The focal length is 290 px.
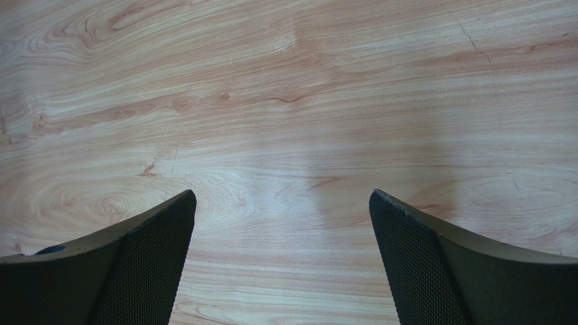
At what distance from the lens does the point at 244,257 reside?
0.786 feet

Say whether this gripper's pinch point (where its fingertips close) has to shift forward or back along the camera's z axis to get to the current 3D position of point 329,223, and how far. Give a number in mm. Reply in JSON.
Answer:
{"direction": "forward", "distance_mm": 60}

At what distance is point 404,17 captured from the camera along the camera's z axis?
18.8 cm

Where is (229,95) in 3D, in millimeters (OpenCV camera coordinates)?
(-47, -55, 244)

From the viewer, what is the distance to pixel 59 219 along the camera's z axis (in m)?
0.345

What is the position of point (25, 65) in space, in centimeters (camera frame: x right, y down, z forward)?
(-33.5, -12.4, 37.1)

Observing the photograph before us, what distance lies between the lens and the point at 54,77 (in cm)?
34.5

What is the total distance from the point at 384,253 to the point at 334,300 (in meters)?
0.098

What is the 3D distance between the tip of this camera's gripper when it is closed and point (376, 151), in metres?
0.081

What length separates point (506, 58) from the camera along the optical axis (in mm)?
166

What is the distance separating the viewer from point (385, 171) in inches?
7.62

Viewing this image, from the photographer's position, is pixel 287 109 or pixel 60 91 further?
pixel 60 91

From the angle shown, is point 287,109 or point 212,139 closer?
point 287,109

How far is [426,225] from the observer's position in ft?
0.311

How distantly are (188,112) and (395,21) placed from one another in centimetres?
18.2

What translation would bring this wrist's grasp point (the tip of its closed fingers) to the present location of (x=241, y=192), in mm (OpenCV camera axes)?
(-36, 8, 90)

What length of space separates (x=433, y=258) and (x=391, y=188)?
0.109 meters

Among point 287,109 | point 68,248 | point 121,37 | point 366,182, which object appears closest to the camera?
point 68,248

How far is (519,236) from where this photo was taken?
16.4cm

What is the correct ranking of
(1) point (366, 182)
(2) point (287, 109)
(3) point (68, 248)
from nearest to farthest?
(3) point (68, 248) < (1) point (366, 182) < (2) point (287, 109)

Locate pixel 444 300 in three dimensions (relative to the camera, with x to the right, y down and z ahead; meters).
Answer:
(0.045, 0.040, 0.082)

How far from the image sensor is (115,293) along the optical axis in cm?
8.1

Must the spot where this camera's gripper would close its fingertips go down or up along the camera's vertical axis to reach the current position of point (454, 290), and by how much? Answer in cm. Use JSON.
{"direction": "down", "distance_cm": 1.7}

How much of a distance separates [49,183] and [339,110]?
36.3 cm

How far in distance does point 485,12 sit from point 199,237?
26.4 cm

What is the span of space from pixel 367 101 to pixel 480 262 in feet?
0.481

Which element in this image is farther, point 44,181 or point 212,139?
point 44,181
